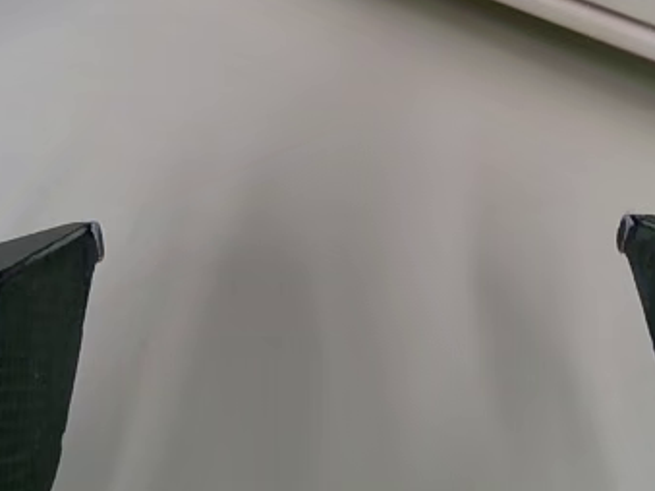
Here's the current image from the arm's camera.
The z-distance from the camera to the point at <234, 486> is 0.14 metres.
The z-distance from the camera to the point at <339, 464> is 0.14 metres.
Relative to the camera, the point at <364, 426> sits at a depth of 0.15 metres.
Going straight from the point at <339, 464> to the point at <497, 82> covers 0.14 metres.
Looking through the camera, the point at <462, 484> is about 0.14 metres away.
